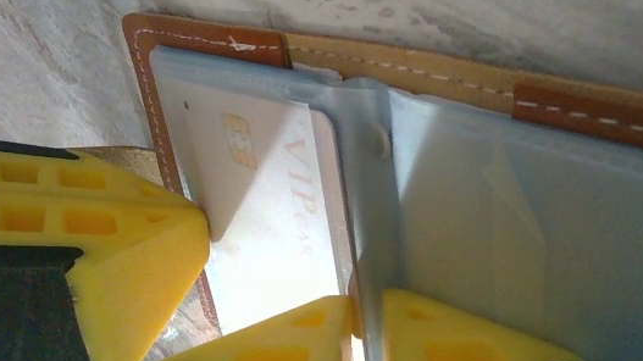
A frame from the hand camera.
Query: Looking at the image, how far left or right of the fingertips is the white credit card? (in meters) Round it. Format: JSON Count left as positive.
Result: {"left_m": 0.02}
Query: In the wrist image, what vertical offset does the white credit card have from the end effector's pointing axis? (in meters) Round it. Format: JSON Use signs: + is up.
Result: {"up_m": 0.03}
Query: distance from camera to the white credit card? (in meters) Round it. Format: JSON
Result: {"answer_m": 0.09}
